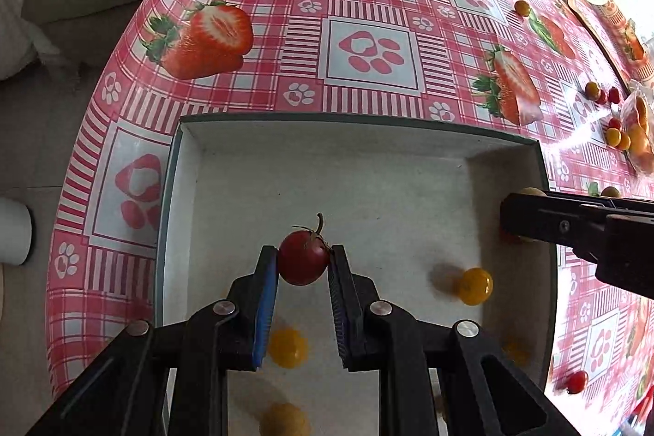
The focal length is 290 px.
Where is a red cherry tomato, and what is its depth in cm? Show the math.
Pixel: (304, 251)
Edges: (292, 232), (321, 273)
Apparent size = sqrt((321 - 292)^2 + (273 - 232)^2) = 50 px
Real size ≈ 2.1 cm
Distance from the camera = focal length * real size / apparent size = 290 * 2.1 / 50 = 12.2 cm
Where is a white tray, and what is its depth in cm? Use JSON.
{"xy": [409, 195], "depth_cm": 15.4}
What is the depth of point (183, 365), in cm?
5.4
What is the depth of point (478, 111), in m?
0.178
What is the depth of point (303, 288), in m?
0.138
